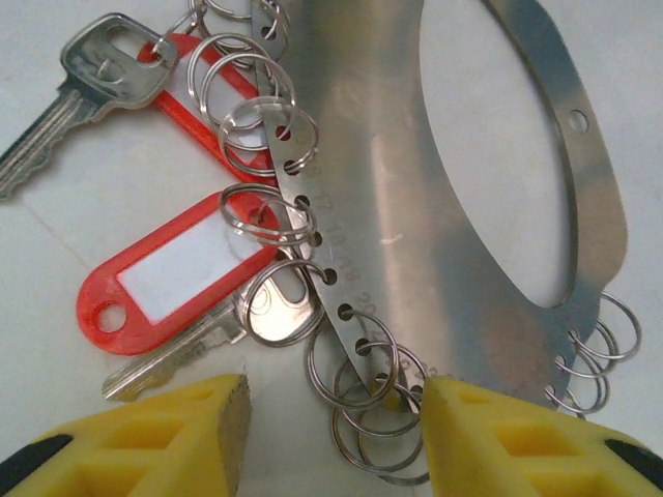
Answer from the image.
What's the z-distance of the red key tag at (167, 280) from the camera (inches)? A rough figure will do.
Answer: 4 inches
Width of the red key tag at (167, 280) greater than 2 inches? Answer yes or no.
Answer: no
